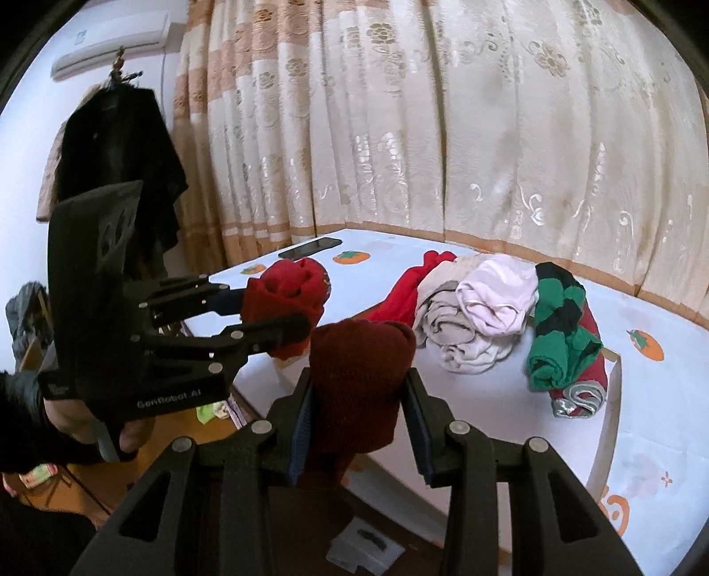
> I need the actual distance from the point at (360, 459) to the dark red roll at (359, 368), not the on-screen one. Roughly is fine. Reply in plain English.
From the point at (360, 459) to the dark red roll at (359, 368) it is 119mm.
> How far does the camera sit from the point at (356, 251)? Roughly is fine. Reply in plain English.
The point at (356, 251) is at a depth of 631mm.
> Work out how far the point at (480, 399) is from the camera's viewpoint. Roughly is fine. Reply in plain English.
As far as I can tell, the point at (480, 399) is 231mm from the camera.
> Give me the depth of the point at (360, 459). Roughly is fine. Reply in plain English.
From the viewpoint of this photo, the point at (360, 459) is 177mm away.
> Depth reading at the dark red roll at (359, 368)? Roughly is fine. Reply in plain English.
In camera coordinates, the dark red roll at (359, 368) has a depth of 99mm.
> Is the point at (148, 313) less than 300mm away from where the picture was taken? Return a boolean.
true
